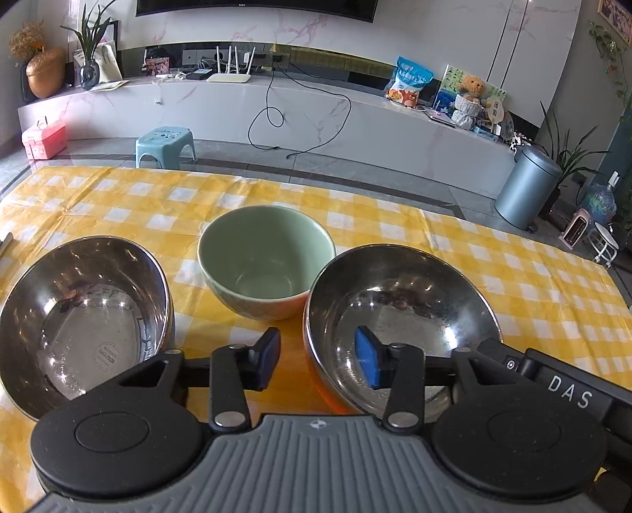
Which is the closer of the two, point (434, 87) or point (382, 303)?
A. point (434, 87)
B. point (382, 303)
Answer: B
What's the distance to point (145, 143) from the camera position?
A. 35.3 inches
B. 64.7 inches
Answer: A
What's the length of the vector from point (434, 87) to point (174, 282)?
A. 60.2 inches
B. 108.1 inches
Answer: A
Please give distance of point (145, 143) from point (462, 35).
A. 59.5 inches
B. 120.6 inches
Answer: A
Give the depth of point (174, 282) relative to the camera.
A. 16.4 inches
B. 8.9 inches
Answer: B
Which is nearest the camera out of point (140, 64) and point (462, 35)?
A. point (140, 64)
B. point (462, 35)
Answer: B
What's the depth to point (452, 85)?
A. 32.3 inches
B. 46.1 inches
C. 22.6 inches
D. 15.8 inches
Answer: B
